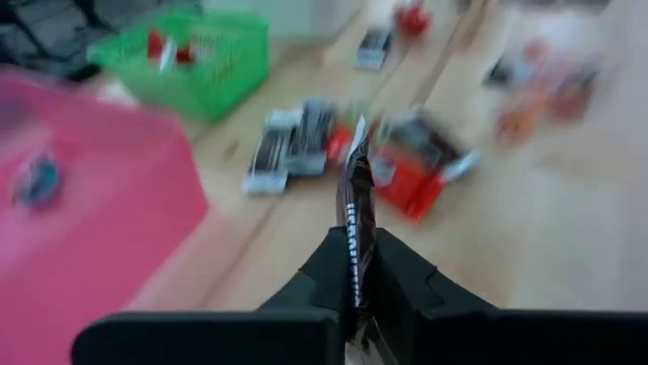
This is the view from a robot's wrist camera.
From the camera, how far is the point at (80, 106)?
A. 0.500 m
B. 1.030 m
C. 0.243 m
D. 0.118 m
C
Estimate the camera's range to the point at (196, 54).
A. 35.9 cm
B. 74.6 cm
A
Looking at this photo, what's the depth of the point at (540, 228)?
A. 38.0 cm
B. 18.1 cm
B
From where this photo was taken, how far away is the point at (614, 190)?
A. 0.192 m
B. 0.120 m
A
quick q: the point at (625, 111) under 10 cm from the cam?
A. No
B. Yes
A
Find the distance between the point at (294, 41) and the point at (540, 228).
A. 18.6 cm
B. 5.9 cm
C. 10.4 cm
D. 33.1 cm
D
